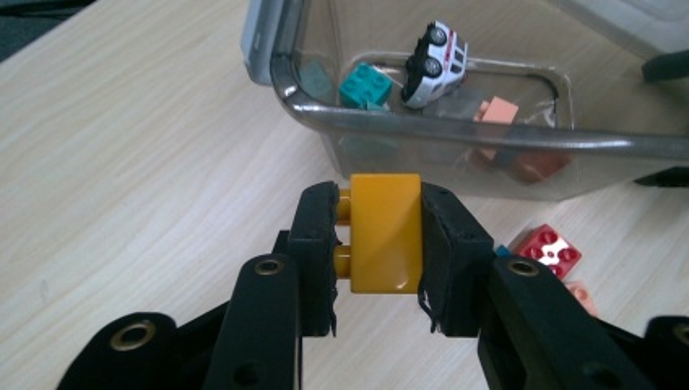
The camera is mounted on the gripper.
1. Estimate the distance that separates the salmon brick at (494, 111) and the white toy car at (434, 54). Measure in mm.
Approximately 61 millimetres.
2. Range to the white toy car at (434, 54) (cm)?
I'd estimate 26 centimetres.
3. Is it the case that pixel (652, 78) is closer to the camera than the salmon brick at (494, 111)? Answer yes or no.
no
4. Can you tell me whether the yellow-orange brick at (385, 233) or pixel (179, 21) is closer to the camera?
the yellow-orange brick at (385, 233)
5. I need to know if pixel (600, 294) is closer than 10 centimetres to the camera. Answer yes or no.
no
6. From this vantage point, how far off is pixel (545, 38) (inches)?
13 inches.
